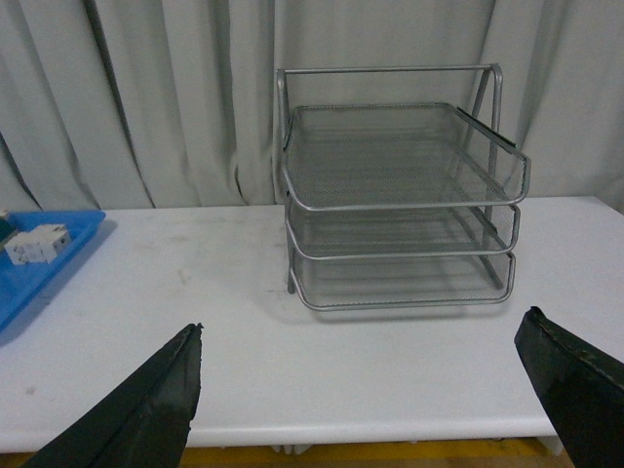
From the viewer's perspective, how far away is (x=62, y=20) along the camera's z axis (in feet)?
1.87

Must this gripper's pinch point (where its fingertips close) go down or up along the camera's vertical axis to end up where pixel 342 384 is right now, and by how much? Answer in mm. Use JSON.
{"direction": "down", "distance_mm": 129}

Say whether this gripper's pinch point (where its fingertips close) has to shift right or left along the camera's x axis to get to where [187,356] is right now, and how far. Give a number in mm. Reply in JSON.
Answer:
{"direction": "left", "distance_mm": 37}

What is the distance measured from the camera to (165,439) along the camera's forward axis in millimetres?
79

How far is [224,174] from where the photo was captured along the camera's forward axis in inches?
28.03

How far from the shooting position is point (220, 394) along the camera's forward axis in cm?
39.6

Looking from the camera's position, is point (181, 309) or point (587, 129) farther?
point (587, 129)

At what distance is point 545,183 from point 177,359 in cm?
80.7

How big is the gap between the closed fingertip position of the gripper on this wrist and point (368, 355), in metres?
0.35

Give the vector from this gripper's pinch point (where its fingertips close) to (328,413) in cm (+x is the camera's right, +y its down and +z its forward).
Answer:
(0.7, 14.7, 27.3)

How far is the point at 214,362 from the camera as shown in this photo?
0.43 m

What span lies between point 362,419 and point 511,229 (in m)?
0.26

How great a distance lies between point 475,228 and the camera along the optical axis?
63.9 centimetres

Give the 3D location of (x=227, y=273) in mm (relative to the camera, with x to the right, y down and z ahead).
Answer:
(-126, 52, 577)

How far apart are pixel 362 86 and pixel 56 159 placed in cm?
56.3

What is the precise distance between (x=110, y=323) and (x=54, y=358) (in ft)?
0.23

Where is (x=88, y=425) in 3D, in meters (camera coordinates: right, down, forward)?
(-0.039, 0.032, 0.066)

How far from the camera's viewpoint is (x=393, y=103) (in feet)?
2.11

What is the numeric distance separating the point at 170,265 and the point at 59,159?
322mm

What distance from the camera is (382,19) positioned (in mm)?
579

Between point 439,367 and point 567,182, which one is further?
point 567,182

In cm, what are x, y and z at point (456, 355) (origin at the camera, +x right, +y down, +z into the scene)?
(16.0, 12.9, 42.9)

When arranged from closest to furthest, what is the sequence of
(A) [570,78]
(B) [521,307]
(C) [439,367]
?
(C) [439,367], (B) [521,307], (A) [570,78]

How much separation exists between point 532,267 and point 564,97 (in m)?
0.30

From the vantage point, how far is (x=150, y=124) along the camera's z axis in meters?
0.66

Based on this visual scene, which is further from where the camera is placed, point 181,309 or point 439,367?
point 181,309

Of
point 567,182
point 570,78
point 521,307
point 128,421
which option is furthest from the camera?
point 567,182
